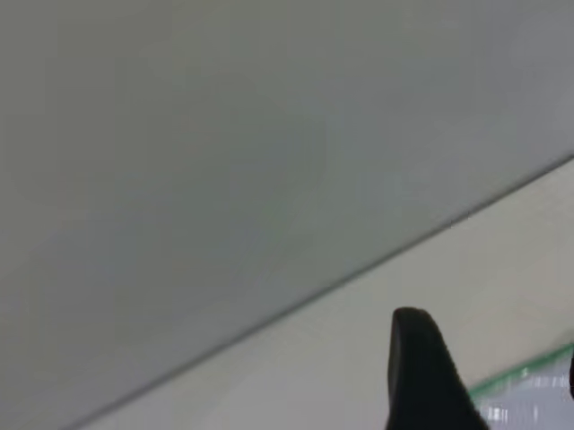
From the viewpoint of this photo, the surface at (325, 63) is 57.9 centimetres away.
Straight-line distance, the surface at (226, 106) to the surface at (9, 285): 33.5 centimetres.
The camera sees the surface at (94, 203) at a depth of 60.9 centimetres.
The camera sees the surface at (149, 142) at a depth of 58.0 centimetres.
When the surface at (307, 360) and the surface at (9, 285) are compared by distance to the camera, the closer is the surface at (9, 285).
